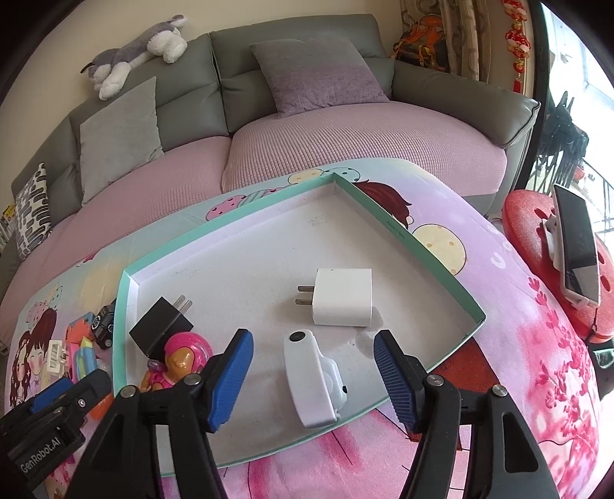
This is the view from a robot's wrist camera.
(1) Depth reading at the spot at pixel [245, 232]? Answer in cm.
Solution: 26.4
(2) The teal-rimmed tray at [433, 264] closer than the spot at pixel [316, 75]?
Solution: Yes
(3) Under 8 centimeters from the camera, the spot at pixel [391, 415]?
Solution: No
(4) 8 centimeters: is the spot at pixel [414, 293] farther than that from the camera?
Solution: Yes
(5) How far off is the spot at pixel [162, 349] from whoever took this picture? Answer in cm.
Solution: 16.3
